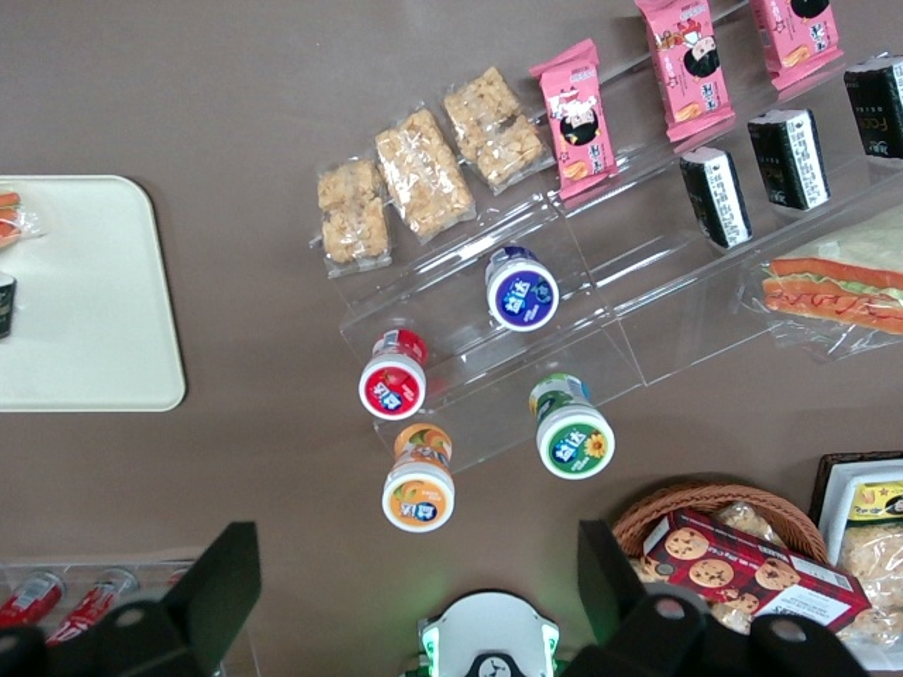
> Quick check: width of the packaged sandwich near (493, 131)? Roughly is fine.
About 3 inches, judging by the image.
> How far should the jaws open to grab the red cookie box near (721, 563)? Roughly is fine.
Just about 3 inches.
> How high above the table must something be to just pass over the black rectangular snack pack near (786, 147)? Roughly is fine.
Its top is 6 inches up.
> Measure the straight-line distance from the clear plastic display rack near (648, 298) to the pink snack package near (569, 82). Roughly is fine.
Approximately 10 inches.
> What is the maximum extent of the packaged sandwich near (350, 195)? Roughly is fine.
Somewhere around 4 inches.
